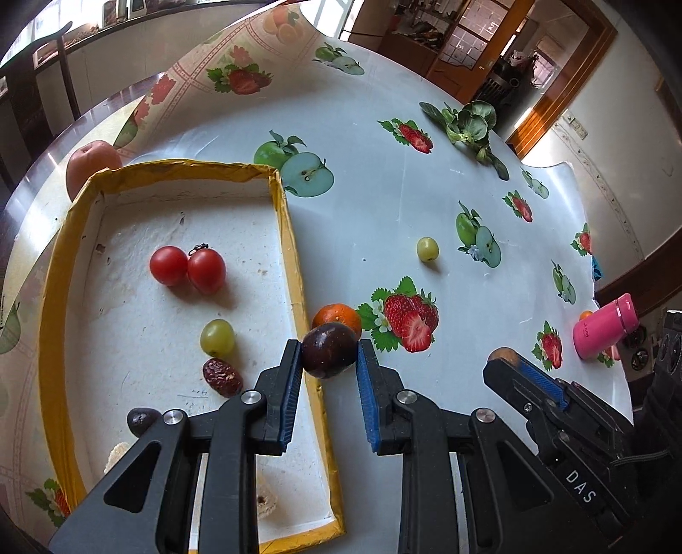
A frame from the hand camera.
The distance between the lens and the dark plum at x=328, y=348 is 109 mm.
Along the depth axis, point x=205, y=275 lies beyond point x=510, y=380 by 59 mm.
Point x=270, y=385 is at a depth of 89 mm.
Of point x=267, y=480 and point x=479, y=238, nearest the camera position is point x=267, y=480.
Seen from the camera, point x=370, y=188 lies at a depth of 281 mm.
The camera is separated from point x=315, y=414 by 151 mm.
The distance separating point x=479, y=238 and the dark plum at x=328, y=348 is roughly 297 mm.
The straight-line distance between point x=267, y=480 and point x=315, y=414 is 64 mm.
